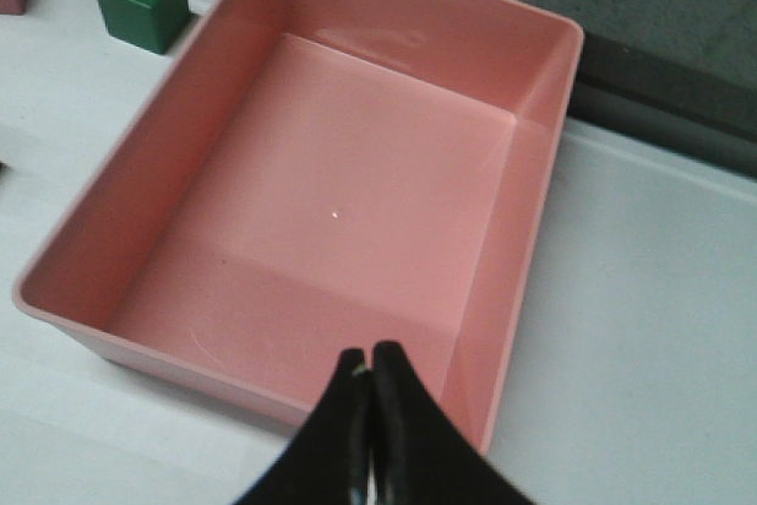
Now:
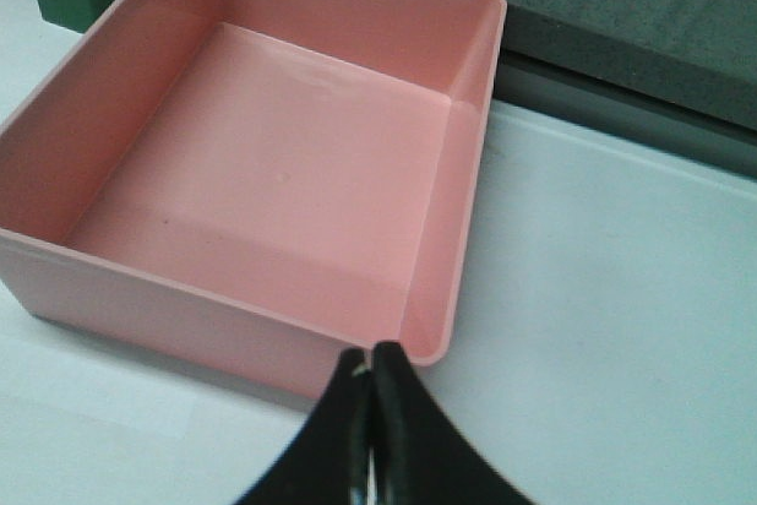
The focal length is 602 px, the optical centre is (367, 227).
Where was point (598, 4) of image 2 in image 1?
[687, 25]
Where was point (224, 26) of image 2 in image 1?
[288, 37]
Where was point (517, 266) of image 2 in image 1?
[573, 311]
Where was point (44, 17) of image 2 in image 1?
[110, 34]
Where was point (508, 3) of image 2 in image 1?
[586, 31]
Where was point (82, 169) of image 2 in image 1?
[148, 214]
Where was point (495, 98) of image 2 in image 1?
[564, 115]
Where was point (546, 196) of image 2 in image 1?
[610, 231]
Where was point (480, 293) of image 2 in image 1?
[532, 341]
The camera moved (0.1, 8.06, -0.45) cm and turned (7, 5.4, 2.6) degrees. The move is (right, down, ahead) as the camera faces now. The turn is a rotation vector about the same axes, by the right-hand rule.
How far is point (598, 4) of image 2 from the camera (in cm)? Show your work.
Match in image 1: (687, 25)
Lens distortion: small
Without the rotation = (687, 25) rotated by (-7, -5.4, -2.6) degrees = (601, 99)
Shift in y = 99 - 4 = 95 px
Pixels from centre = 99 - 227 = -128 px
Depth = (focal length * move down - pixels from centre * move ahead) / shift = (602 * 8.06 - (-128) * (-0.45)) / 95 = (4852.12 - 57.6) / 95 = 4794.52 / 95 = 50.5 cm
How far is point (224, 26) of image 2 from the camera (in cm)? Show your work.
Match in image 1: (288, 37)
Lens distortion: small
Without the rotation = (288, 37) rotated by (-7, -5.4, -2.6) degrees = (226, 118)
Shift in y = 118 - 26 = 92 px
Pixels from centre = 118 - 227 = -109 px
Depth = (focal length * move down - pixels from centre * move ahead) / shift = (602 * 8.06 - (-109) * (-0.45)) / 92 = (4852.12 - 49.05) / 92 = 4803.07 / 92 = 52.2 cm
